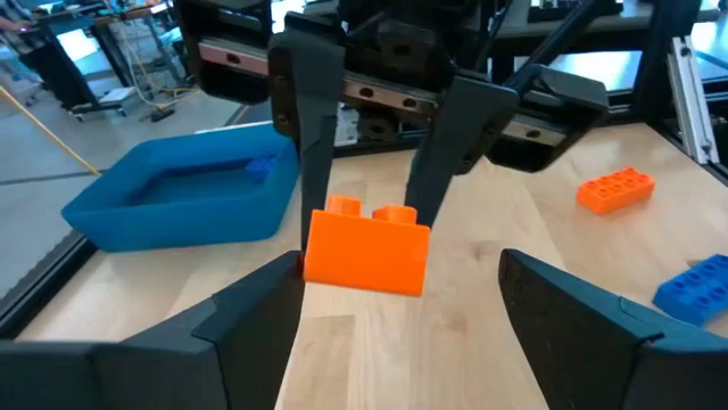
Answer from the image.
Let me know whether the orange brick seen at 622,188 exceeds 0.9 inches in width. Yes or no?
Yes.
What's the distance to the orange brick seen at 622,188 from the camera position?
The depth is 14.2 inches.
Taking depth into account, what's the distance between the blue block seen at 691,296 and the orange brick seen at 622,188?
Straight line: 5.2 inches.
